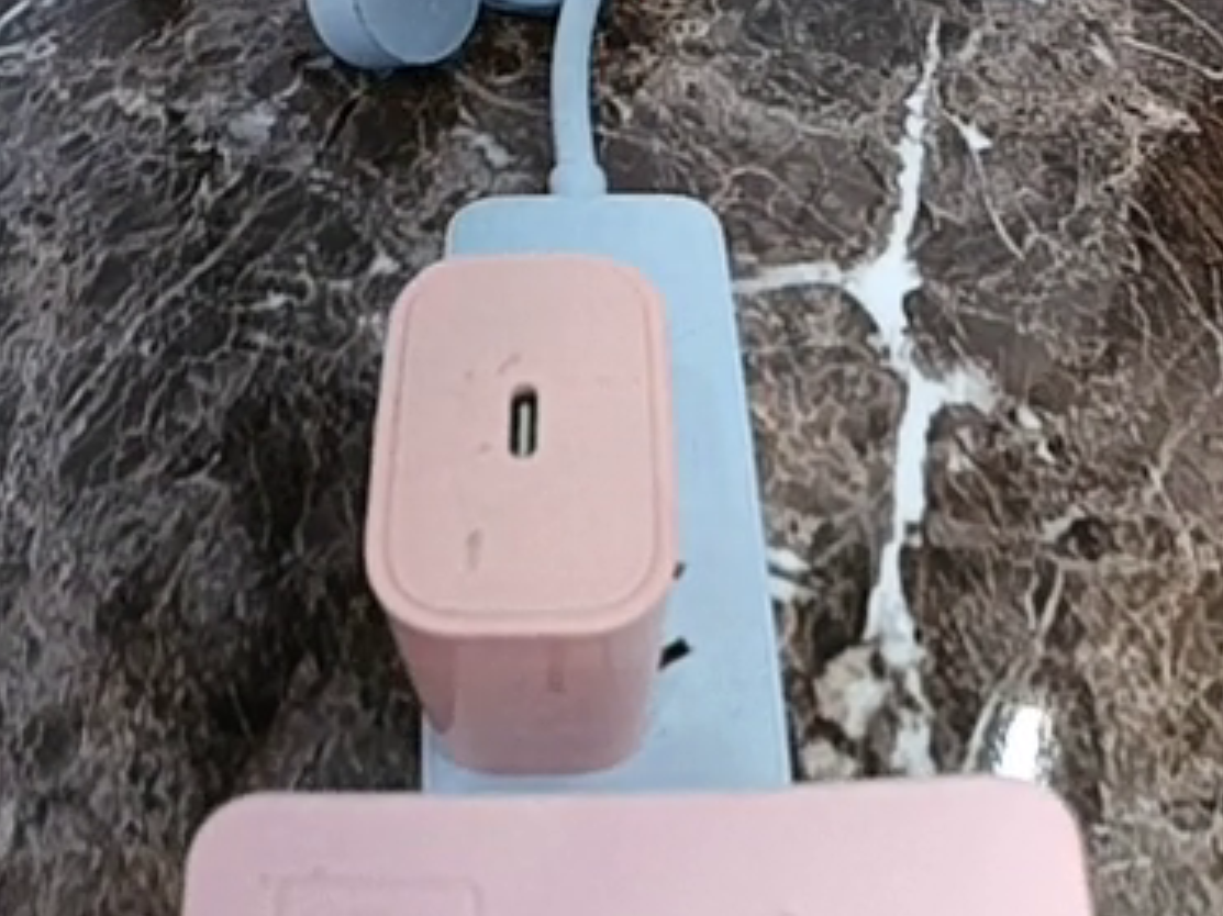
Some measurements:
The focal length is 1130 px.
In Hebrew reading order, which of the pink socket cube at pixel (522, 555) or the white power strip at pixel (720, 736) would be read last?
the pink socket cube
If the white power strip stays put and the pink socket cube at pixel (522, 555) is nudged sideways toward it, is the pink socket cube at pixel (522, 555) nudged left or right?
right
